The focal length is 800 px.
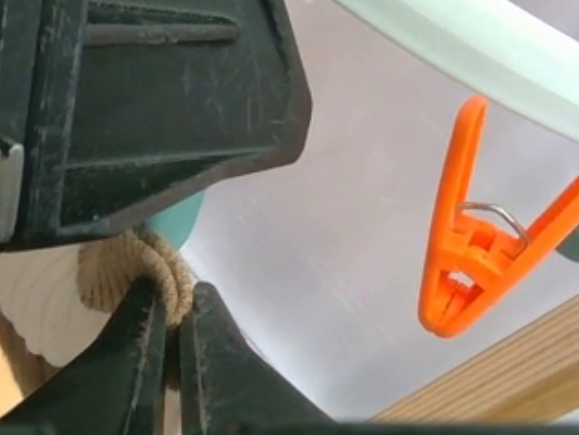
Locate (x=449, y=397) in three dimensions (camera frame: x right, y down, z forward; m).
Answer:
(0.068, 0.078, 0.357)

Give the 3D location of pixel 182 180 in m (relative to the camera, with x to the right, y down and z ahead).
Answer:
(-0.016, -0.005, 0.113)

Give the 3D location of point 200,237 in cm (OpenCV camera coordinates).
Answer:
(-7.5, 1.6, 65.1)

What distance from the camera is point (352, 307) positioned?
1.979ft

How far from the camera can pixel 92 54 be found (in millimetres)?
93

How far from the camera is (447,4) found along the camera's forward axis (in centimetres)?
13.1

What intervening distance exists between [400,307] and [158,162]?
487 millimetres

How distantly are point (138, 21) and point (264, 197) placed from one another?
0.504 metres

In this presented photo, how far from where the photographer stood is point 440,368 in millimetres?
588

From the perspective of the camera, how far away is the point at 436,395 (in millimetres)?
368

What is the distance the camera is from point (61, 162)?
77 millimetres

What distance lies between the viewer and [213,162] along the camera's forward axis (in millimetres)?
121

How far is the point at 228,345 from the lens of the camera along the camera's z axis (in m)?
0.107

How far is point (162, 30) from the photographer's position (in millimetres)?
103

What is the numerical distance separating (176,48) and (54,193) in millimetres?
37

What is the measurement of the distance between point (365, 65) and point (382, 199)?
9.3 cm

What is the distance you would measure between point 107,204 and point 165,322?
1.19 inches
